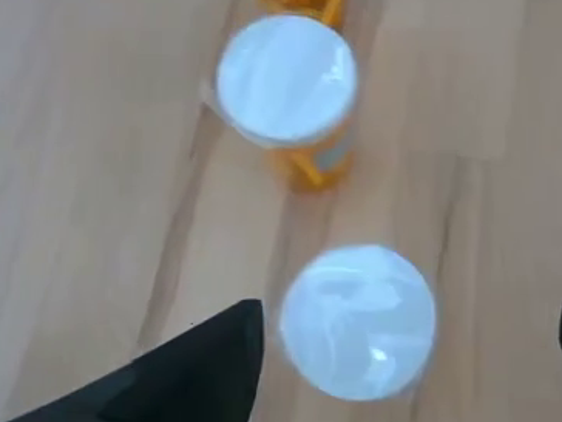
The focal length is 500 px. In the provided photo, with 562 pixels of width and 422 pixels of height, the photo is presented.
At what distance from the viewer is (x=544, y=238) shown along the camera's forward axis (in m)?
0.198

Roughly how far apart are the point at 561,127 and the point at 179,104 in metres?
0.174

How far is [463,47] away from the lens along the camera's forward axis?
0.744 ft

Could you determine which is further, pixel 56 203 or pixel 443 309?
pixel 56 203

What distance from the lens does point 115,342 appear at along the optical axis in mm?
220

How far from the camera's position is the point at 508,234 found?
0.201 metres

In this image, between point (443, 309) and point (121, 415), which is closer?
point (121, 415)

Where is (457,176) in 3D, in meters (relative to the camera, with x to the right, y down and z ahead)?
(0.078, -0.015, 0.212)

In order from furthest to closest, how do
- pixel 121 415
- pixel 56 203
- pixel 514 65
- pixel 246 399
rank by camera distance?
pixel 56 203, pixel 514 65, pixel 246 399, pixel 121 415

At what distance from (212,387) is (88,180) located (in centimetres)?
18.0

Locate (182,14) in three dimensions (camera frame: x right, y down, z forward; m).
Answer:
(-0.045, -0.094, 0.256)

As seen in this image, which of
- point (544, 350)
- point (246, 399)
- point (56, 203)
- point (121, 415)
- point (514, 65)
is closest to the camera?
point (121, 415)

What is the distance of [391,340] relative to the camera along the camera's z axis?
13.7 cm

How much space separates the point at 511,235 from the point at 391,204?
0.054 metres

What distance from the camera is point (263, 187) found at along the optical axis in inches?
8.91

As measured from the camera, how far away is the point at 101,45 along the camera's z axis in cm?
25.9

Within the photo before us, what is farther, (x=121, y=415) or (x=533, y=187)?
(x=533, y=187)

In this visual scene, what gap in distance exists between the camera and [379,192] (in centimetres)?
21.6

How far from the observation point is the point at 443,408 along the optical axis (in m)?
0.189

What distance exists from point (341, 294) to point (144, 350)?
109 millimetres

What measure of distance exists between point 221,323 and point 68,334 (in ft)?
0.505

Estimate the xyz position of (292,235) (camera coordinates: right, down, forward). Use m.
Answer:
(0.006, 0.011, 0.218)

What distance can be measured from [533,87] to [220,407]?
0.664ft
